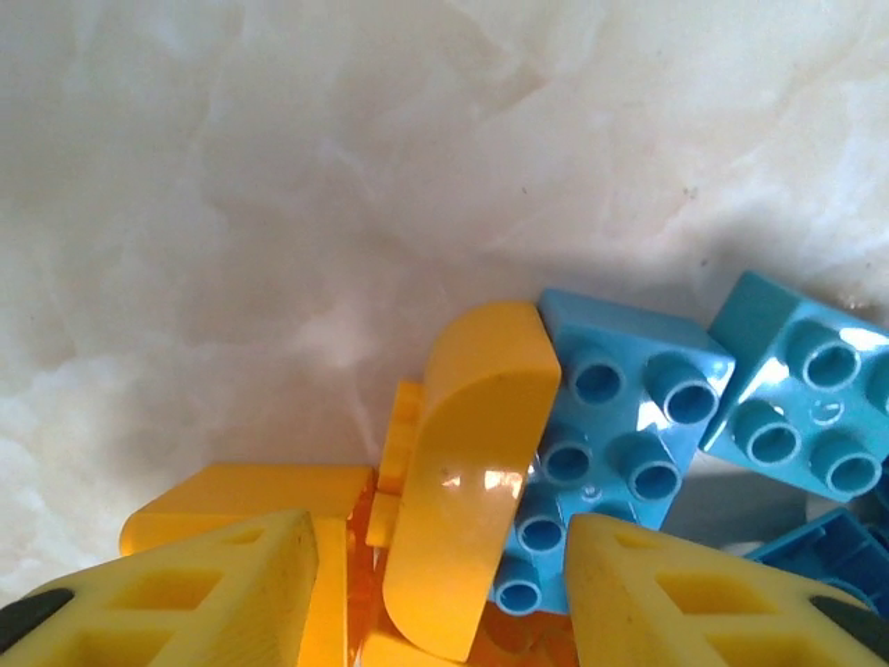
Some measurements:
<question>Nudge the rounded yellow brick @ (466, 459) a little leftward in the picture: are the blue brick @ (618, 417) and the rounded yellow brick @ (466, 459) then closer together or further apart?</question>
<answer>further apart</answer>
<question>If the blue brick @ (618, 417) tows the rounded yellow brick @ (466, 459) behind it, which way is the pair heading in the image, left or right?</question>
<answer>right</answer>
